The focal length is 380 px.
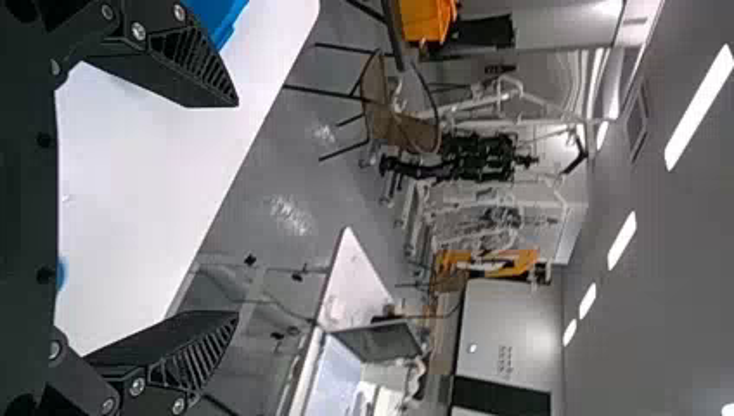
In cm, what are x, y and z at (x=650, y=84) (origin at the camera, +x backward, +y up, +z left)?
(-421.9, 138.8, -314.9)

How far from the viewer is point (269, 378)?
2.035 meters

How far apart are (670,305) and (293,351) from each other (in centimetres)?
399.7

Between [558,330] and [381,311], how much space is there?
694.8 cm

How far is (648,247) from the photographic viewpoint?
4.124 meters

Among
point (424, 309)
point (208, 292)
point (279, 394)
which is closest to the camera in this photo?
point (208, 292)

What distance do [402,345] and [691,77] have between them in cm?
396.8

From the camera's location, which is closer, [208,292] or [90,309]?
[90,309]

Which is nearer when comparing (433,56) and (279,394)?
(279,394)

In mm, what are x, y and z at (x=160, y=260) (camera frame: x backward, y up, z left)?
(-477, -69, 271)

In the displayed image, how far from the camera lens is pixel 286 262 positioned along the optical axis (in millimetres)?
2152

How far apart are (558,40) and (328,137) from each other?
3.366 meters

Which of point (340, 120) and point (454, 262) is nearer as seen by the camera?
point (340, 120)

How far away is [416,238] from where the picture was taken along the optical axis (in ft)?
15.752

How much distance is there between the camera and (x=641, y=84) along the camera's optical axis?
4481 mm

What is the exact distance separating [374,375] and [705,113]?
362.3 cm

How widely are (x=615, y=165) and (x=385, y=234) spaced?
367.7cm

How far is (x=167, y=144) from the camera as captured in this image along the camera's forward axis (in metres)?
0.478

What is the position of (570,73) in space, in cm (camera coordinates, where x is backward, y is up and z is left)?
(-458.0, 163.1, -243.3)

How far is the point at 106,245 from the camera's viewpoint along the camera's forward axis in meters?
0.410

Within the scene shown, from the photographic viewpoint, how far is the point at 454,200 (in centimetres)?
533.4

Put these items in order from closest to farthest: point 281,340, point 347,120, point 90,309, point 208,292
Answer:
point 90,309 → point 281,340 → point 208,292 → point 347,120

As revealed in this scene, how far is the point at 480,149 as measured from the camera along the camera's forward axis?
3125 millimetres
